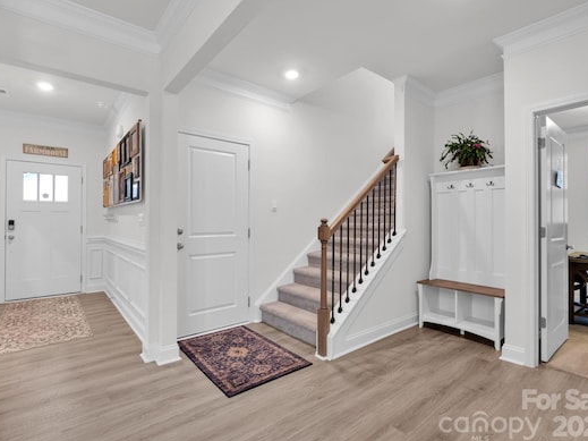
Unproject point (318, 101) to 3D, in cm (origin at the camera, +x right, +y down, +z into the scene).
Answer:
(32, -158, 425)

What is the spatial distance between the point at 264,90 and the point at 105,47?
5.58ft

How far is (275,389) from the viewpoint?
227cm

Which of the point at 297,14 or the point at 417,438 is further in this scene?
the point at 297,14

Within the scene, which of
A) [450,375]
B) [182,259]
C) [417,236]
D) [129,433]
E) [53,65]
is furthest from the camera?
[417,236]

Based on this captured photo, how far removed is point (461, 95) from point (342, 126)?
1.47 m

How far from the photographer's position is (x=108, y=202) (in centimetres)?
452

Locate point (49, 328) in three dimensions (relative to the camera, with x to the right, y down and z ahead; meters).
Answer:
(-2.66, 1.16, 3.38)

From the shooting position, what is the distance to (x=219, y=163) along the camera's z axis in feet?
11.0

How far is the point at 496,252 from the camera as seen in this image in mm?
3405

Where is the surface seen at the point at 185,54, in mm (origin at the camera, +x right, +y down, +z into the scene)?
(-776, -1174, 2219)

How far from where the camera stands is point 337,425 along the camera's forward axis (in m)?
1.92

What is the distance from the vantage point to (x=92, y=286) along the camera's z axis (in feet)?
16.6

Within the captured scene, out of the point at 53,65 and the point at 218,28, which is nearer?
the point at 218,28

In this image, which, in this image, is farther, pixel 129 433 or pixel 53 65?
pixel 53 65

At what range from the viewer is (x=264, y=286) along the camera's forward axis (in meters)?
3.77

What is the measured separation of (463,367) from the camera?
2.69 m

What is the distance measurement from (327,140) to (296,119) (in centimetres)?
59

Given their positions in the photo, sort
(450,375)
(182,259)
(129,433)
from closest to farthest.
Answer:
(129,433) < (450,375) < (182,259)

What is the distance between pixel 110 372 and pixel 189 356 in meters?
0.61

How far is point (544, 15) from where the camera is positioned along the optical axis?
8.20ft

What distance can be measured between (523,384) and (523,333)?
487 millimetres

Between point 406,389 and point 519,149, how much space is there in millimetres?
2131
